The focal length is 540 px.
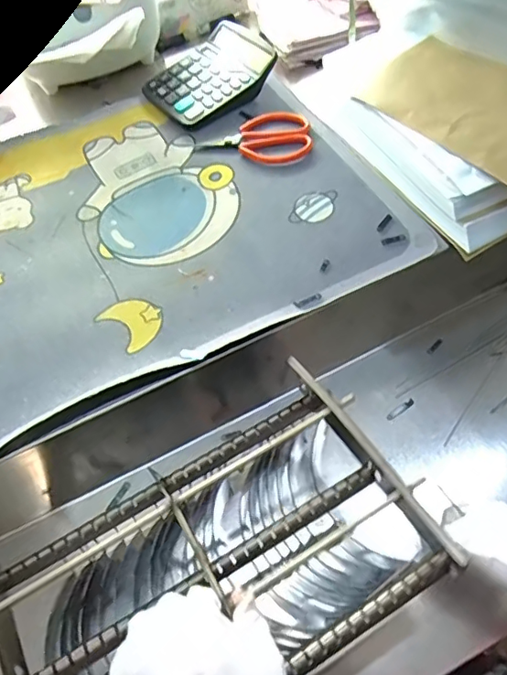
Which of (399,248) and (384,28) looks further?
(384,28)

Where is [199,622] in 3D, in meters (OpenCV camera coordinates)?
(-0.034, 0.182, 0.345)

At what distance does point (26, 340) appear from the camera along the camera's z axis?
500 mm

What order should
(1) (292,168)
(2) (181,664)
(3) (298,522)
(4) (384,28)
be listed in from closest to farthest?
(2) (181,664) < (3) (298,522) < (1) (292,168) < (4) (384,28)

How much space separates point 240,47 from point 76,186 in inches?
10.52

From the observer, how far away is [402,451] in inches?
22.57

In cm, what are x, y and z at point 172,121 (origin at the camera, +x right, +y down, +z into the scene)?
(-9.5, -25.5, 63.8)

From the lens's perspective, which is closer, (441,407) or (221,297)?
(221,297)

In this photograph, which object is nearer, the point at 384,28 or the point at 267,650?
the point at 267,650

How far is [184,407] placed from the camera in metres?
0.62

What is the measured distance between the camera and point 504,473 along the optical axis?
54.9 cm

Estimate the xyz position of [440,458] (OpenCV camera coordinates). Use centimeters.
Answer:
(19.6, 12.7, 56.5)

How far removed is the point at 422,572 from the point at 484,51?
55.5 cm

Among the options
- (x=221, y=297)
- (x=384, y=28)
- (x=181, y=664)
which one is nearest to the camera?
(x=181, y=664)

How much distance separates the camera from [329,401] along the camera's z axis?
0.44 metres

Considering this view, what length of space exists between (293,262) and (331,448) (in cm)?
17.9

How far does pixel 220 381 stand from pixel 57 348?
0.654 feet

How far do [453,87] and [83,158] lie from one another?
0.41 meters

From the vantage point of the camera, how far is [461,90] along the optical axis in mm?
559

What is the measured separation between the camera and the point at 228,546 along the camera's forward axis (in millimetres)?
483

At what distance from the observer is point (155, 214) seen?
569 mm

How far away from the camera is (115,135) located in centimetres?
63.8

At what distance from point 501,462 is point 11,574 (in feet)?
1.54
